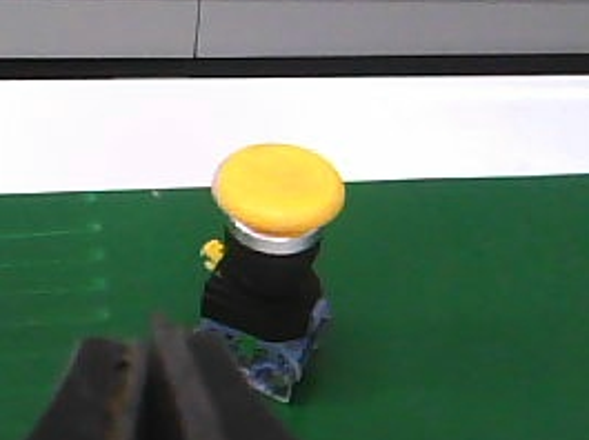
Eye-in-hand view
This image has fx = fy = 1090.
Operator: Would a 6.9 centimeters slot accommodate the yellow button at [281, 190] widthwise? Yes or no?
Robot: Yes.
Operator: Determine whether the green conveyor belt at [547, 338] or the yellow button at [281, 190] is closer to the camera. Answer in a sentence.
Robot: Weighing the green conveyor belt at [547, 338] against the yellow button at [281, 190] for camera distance, the nearer is the yellow button.
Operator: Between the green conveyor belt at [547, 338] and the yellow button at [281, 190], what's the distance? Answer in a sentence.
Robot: The distance of the green conveyor belt at [547, 338] from the yellow button at [281, 190] is about 4.9 inches.
